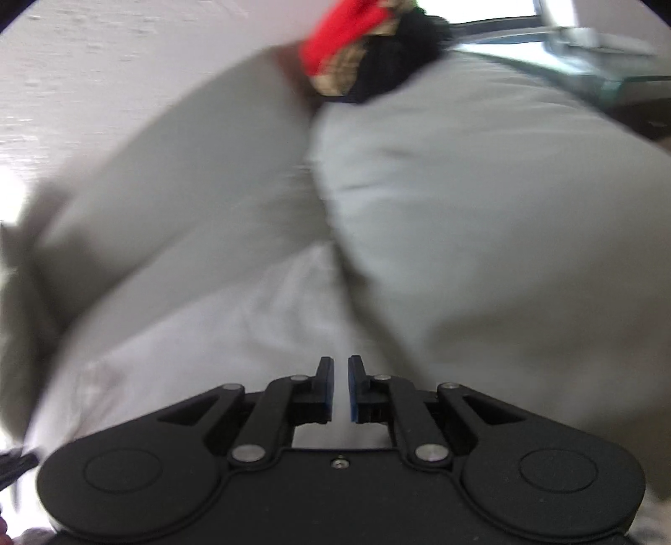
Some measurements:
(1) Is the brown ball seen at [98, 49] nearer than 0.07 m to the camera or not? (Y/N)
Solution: Not in view.
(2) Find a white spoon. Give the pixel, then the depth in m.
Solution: Not found.
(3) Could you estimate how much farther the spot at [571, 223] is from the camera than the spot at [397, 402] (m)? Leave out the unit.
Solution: 0.037
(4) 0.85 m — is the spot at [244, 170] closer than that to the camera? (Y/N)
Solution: Y.
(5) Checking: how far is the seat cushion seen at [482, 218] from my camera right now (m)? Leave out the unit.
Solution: 0.157
